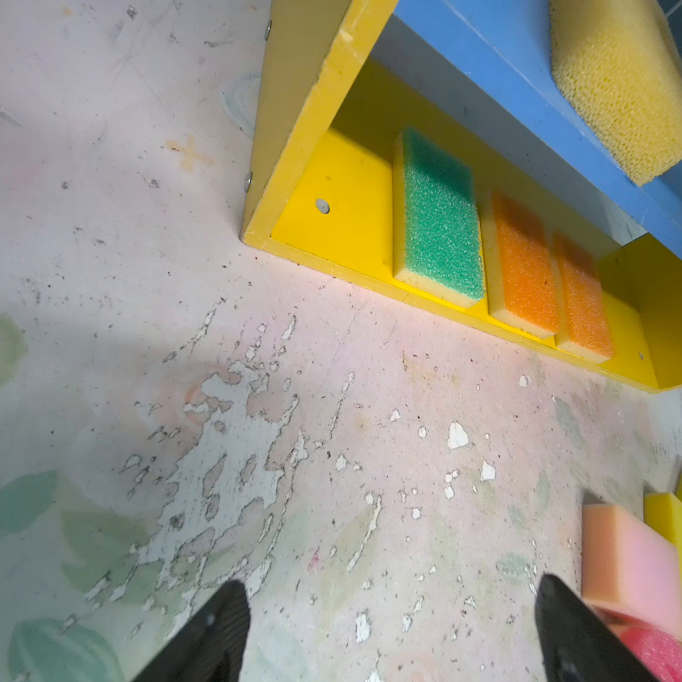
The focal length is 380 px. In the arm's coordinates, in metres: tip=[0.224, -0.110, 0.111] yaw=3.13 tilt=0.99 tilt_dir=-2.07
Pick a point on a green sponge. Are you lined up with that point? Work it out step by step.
Green sponge: pixel (439, 217)
Going straight down, the gripper lands at: (247, 566)
Gap right in the image ≈ 0.097 m
Gap up in the image ≈ 0.208 m
Image right, in the arm's axes = (cos(yaw), sin(yaw)) = (cos(3.13), sin(3.13)) = (-1.000, 0.012)
Image up, in the arm's axes = (-sin(yaw), cos(yaw)) = (-0.012, -1.000)
Move = gap right * image right + gap up * image up = 0.097 * (-1.000, 0.012) + 0.208 * (-0.012, -1.000) = (-0.099, -0.207) m
Target = tip + move = (0.224, -0.110) + (-0.099, -0.207) = (0.125, -0.317) m
Distance to move = sqrt((-0.099)^2 + (-0.207)^2) = 0.229 m
Lined up (within 0.02 m)? 0.229 >= 0.02, so no
